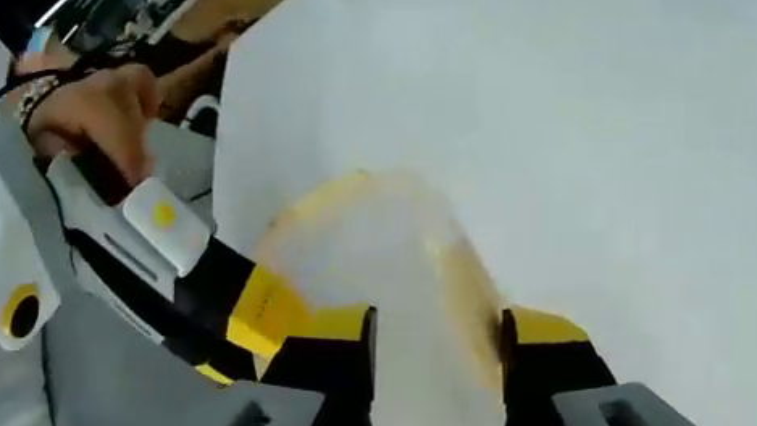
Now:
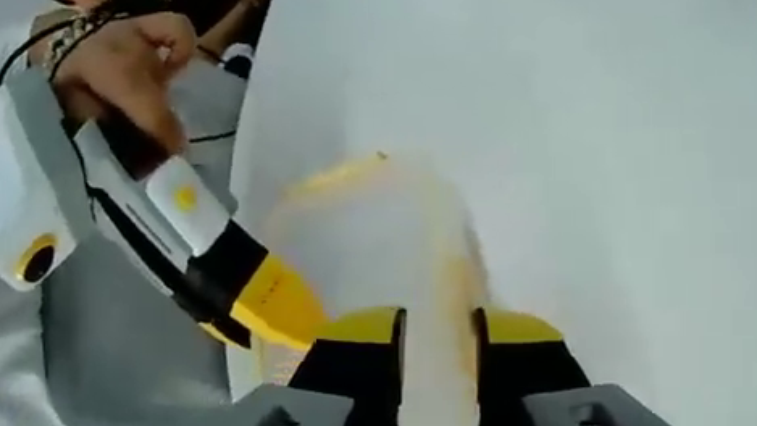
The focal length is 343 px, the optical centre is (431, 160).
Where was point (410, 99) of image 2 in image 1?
[380, 114]
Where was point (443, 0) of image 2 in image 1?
[395, 21]
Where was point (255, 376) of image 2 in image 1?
hidden
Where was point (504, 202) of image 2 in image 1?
[489, 188]
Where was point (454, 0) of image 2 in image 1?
[406, 18]
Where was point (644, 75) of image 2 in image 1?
[597, 46]
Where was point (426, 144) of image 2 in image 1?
[403, 151]
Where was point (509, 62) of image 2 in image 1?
[467, 62]
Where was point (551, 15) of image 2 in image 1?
[499, 13]
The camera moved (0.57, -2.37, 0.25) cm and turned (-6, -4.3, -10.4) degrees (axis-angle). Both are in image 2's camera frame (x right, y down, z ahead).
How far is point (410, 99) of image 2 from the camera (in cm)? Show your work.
Match in image 1: (380, 114)
Lens distortion: small
With the camera's turn undone = (380, 114) rotated by (6, 4.3, 10.4) degrees = (418, 71)
Shift in y = 71 − 99 = -28 px
Pixels from centre = 71 − 160 = -89 px
Depth = (focal length × move down − pixels from centre × move ahead) / shift = (343 × (-2.37) − (-89) × 0.25) / (-28) = (-812.91 − (-22.25)) / (-28) = -790.66 / (-28) = 28.2 cm
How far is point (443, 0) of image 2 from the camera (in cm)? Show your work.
Match in image 1: (395, 21)
Lens distortion: too large to triangulate
Depth by eye ≈ 34.0 cm
